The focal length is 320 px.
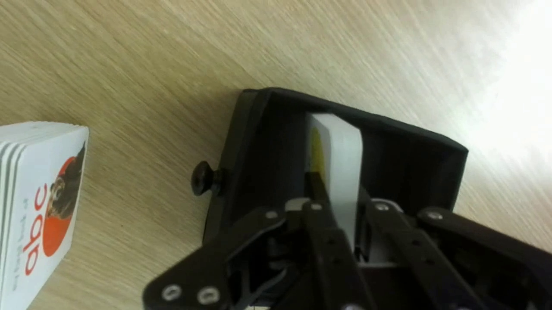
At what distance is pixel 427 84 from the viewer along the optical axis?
0.288 metres

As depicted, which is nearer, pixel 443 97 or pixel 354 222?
pixel 354 222

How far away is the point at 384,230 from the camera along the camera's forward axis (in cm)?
10.7

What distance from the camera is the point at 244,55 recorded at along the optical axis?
238 mm

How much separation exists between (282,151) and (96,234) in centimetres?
15.0

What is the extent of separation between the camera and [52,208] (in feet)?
0.570

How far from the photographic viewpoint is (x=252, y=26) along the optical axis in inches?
9.26

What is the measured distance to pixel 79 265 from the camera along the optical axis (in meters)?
0.234

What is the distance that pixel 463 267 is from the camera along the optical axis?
110mm

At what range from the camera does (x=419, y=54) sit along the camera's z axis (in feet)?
0.917

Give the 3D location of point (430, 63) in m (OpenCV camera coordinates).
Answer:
(0.138, -0.084, 0.284)

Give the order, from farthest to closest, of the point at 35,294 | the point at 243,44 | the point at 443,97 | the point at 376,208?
the point at 443,97 → the point at 243,44 → the point at 35,294 → the point at 376,208

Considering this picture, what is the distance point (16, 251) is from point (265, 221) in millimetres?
113

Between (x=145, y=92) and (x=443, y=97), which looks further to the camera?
(x=443, y=97)

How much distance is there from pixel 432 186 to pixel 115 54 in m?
0.249

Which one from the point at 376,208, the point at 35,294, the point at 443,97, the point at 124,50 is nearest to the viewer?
the point at 376,208

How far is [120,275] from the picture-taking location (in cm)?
24.3

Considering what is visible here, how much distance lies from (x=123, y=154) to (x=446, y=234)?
0.207m

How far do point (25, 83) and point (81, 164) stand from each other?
0.198ft

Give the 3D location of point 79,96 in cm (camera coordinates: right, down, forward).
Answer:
(-13.2, -4.1, 21.2)

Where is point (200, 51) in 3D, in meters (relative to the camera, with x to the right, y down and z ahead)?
(-0.055, -0.077, 0.228)

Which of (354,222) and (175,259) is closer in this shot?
(354,222)

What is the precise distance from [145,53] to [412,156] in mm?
219
